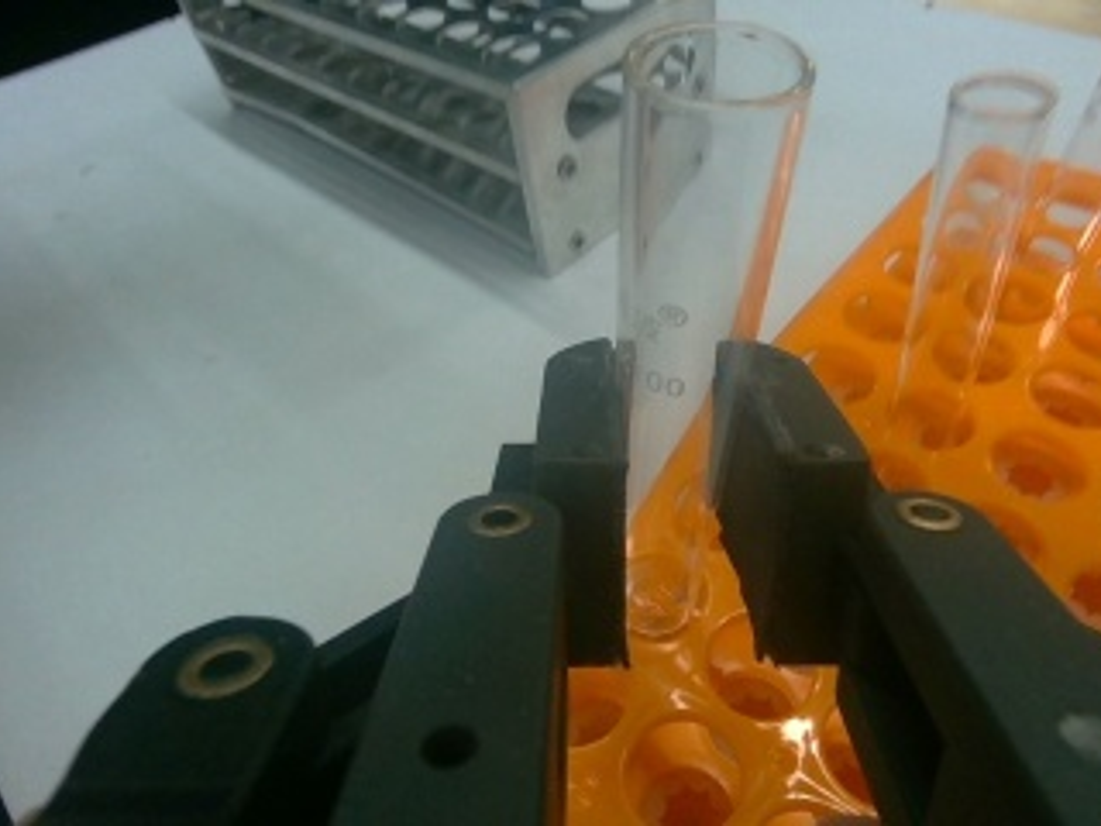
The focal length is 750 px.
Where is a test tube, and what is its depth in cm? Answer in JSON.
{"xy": [999, 111], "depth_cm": 11.0}
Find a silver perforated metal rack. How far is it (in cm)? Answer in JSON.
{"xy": [462, 91], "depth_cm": 25.1}
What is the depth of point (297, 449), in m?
0.233
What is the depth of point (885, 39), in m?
0.378
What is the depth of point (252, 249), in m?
0.306
